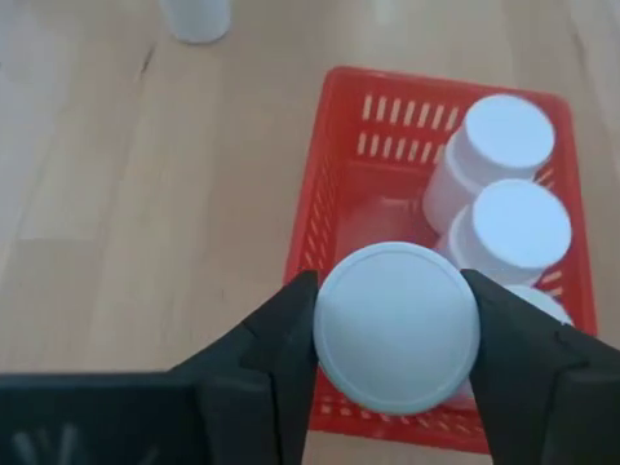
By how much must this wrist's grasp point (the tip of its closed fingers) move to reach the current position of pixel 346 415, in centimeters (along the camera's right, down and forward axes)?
(-0.8, 3.8, 2.0)

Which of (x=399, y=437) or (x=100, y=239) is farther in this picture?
(x=100, y=239)

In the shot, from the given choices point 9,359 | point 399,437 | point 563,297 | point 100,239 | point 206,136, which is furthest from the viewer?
point 206,136

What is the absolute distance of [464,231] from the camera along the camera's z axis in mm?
144

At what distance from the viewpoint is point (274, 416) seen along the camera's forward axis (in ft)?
0.212

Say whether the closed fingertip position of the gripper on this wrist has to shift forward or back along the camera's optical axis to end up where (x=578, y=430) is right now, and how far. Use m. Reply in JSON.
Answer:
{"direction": "back", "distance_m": 0.056}

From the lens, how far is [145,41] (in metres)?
0.274

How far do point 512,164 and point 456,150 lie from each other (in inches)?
0.95

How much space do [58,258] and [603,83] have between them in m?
0.335

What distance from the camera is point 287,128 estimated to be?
245 millimetres

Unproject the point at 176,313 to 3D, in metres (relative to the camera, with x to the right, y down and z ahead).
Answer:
(-0.060, 0.037, 0.196)

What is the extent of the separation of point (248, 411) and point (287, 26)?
27.8 cm

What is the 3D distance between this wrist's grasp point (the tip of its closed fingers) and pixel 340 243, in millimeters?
107

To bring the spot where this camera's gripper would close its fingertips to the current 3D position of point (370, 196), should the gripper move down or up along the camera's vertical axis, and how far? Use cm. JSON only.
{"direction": "up", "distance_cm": 3.7}

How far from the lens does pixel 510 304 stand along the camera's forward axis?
0.269 feet

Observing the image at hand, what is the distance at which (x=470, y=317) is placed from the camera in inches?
3.33

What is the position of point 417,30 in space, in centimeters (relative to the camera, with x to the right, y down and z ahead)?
(7.3, -13.7, 27.8)

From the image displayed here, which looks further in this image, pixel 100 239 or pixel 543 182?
pixel 100 239

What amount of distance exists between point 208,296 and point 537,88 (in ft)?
0.772

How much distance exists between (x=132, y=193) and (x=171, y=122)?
49mm

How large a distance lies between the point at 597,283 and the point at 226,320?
0.183 m

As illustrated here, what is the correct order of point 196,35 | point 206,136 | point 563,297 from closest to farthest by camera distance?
point 563,297
point 206,136
point 196,35

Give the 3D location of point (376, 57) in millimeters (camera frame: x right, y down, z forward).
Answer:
(43, -113, 268)

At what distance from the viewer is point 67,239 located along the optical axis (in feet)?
0.703

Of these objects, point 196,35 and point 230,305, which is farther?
point 196,35

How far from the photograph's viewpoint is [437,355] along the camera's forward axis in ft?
0.259

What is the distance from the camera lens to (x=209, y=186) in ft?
0.749
